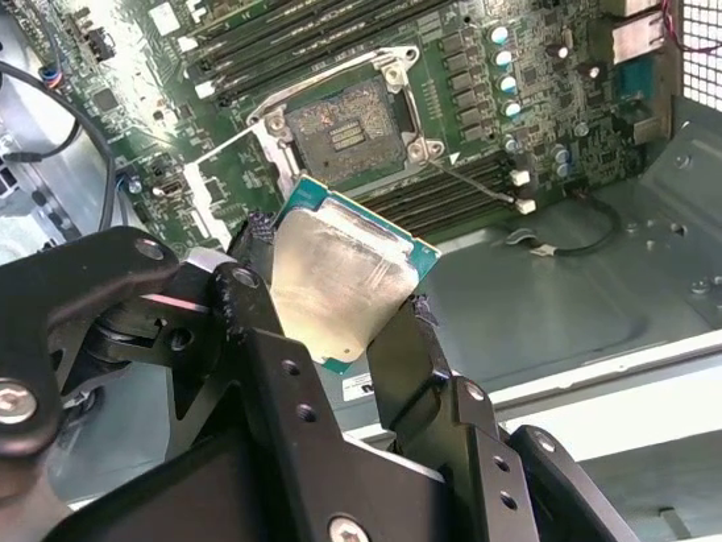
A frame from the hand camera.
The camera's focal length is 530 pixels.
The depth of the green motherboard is 30.0 centimeters.
